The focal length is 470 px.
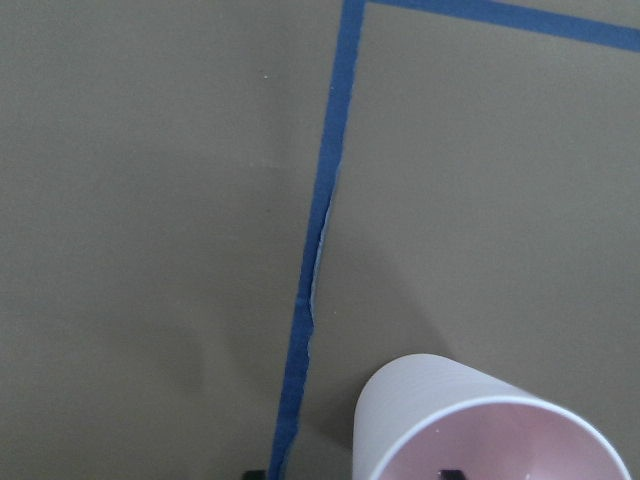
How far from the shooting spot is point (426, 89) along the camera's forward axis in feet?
0.66

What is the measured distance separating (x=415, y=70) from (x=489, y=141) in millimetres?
45

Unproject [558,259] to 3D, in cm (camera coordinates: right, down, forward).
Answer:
(10.5, 0.7, 20.5)

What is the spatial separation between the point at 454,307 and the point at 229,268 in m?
0.10

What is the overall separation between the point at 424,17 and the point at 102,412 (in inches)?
8.63

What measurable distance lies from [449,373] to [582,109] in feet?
0.43

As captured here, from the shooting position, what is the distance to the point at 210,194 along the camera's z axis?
19.9 centimetres

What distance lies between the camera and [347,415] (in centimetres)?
20.3

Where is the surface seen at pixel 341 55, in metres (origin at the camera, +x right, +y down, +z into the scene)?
(0.009, -0.080, 0.200)

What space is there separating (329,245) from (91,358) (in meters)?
0.11

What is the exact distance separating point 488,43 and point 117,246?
18.2 cm

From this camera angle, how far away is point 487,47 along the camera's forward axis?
0.663 ft

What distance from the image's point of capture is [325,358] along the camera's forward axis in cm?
20.2

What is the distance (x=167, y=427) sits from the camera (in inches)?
7.88

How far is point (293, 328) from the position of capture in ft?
0.66

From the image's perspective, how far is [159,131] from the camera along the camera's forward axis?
197 millimetres

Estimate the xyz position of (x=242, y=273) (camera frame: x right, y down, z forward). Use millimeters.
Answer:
(-33, 13, 200)

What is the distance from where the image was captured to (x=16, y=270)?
196 mm
